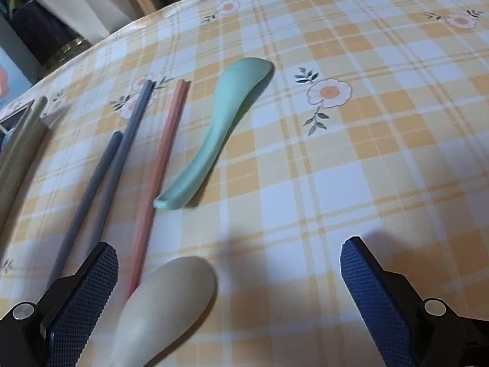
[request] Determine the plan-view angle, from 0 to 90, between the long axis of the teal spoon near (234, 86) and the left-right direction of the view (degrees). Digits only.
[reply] 61
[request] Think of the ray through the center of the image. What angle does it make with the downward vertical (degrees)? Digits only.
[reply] 40
